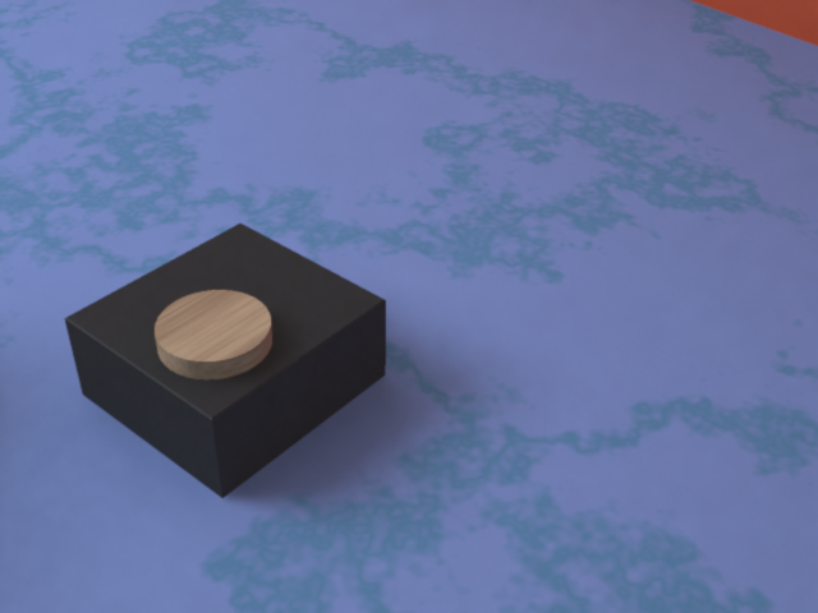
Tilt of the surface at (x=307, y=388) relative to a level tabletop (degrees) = 90°
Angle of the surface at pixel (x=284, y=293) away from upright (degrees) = 90°
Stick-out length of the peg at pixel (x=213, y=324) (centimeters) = 0.7cm
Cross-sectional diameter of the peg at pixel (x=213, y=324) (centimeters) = 3.6cm
